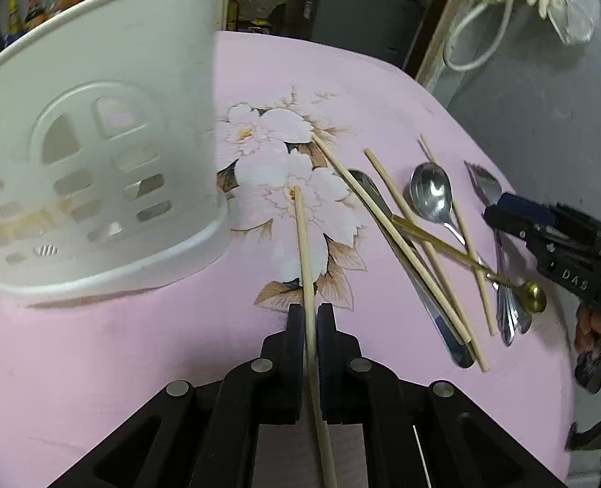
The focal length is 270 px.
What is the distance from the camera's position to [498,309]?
159 mm

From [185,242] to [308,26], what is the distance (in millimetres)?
1189

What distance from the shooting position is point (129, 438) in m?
0.044

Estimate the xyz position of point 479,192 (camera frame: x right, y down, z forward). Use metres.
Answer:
(0.180, -0.052, 0.227)

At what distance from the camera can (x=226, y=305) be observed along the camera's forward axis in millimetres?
137

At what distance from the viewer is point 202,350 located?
0.122 metres

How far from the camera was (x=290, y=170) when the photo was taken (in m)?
0.196

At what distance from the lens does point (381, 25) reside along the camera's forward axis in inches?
33.05

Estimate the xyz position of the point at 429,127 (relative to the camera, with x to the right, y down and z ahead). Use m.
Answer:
(0.154, -0.139, 0.276)

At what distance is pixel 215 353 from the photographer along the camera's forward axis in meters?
0.123

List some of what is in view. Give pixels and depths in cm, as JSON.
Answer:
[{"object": "pale wooden chopstick", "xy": [304, 241], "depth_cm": 16.1}, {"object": "white slotted plastic holder", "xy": [85, 158], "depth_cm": 6.8}]

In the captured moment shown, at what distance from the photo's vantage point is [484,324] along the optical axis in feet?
0.505

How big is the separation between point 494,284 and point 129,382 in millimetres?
250

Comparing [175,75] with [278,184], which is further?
[278,184]

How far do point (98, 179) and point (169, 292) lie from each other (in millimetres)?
77

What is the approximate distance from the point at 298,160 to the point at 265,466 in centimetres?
20.2

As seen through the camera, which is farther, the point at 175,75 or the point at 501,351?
the point at 501,351

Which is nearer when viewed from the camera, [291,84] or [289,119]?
[289,119]
